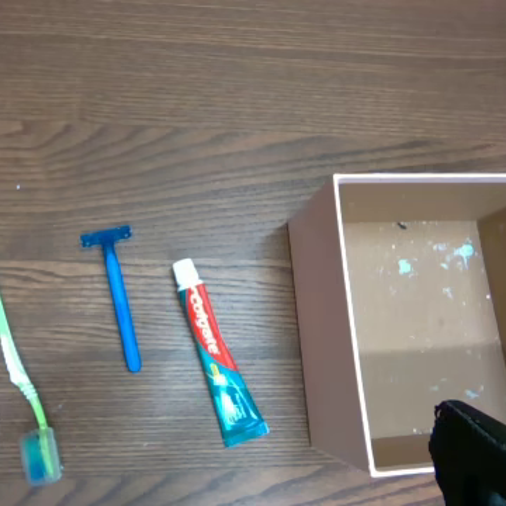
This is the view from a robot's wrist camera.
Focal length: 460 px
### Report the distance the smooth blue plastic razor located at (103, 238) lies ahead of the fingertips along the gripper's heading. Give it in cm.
That'd be 26.0 centimetres.

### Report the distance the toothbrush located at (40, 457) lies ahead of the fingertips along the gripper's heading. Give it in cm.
That'd be 15.0 centimetres.

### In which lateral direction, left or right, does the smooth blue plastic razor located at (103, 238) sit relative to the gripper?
Left for the smooth blue plastic razor located at (103, 238).

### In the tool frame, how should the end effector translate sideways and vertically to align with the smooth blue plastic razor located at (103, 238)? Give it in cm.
The alignment correction needed for the smooth blue plastic razor located at (103, 238) in gripper coordinates is 8.6 centimetres left and 7.6 centimetres down.

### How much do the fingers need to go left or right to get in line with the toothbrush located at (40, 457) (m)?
Around 0.119 metres left.

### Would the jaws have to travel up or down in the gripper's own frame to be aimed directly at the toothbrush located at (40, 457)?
To aim directly at the toothbrush located at (40, 457), the end effector must shift, in its own frame, down.

